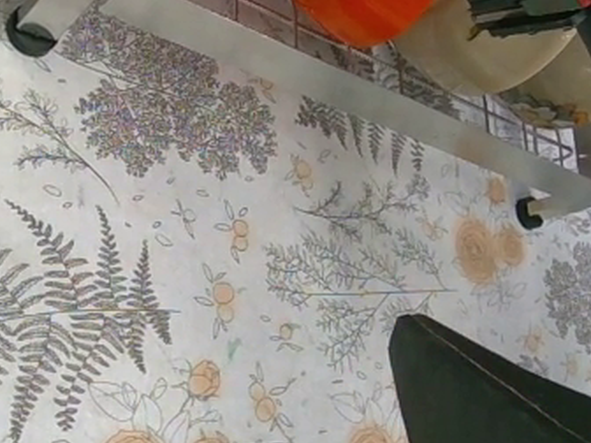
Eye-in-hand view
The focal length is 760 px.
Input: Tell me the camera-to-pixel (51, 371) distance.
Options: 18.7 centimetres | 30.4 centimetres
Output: 30.4 centimetres
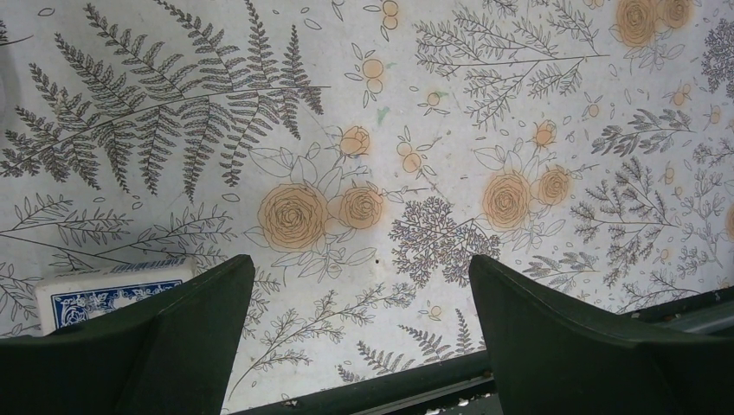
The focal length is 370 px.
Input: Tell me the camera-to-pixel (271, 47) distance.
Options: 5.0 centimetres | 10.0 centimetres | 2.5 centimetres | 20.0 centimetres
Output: 20.0 centimetres
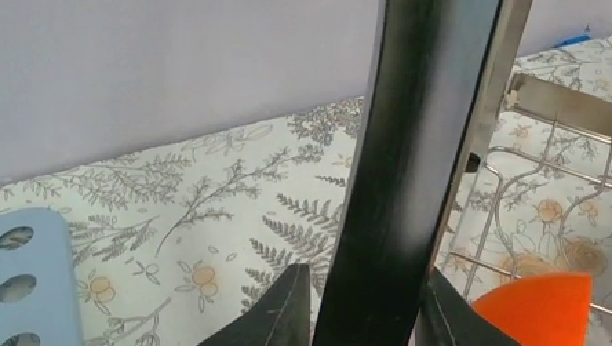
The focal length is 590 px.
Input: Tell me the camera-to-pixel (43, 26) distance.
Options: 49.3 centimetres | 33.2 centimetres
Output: 33.2 centimetres
